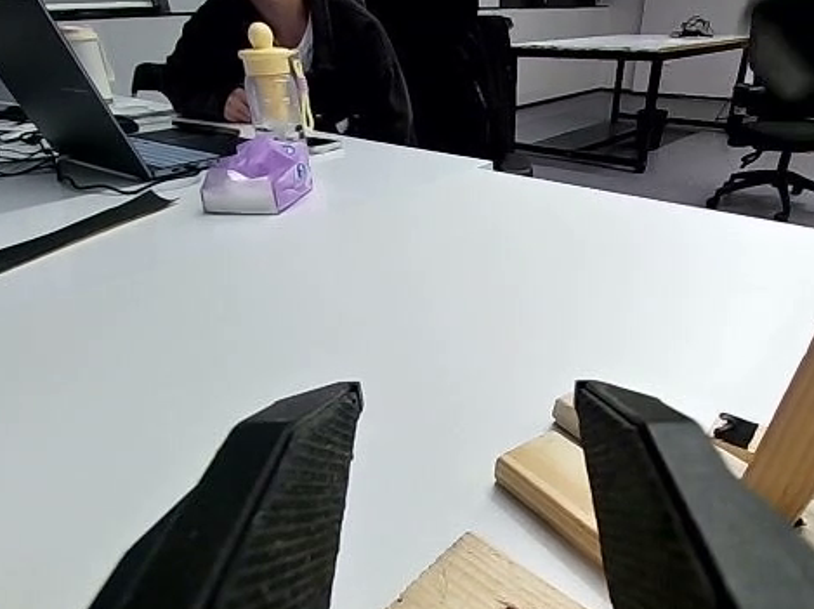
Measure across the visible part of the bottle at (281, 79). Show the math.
Real size ≈ 8.5 cm
Edges: (245, 86), (303, 76)
Size in pixels = sqrt((303 - 245)^2 + (86 - 76)^2) = 59 px
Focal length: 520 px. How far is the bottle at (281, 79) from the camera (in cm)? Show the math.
Distance = focal length * real size / size in pixels = 520 * 8.5 / 59 = 74.9 cm
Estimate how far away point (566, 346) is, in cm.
37.2
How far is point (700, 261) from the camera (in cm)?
48.5
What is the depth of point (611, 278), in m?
0.46
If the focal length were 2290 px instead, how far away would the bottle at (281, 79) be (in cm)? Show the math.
Distance = focal length * real size / size in pixels = 2290 * 8.5 / 59 = 329.9 cm
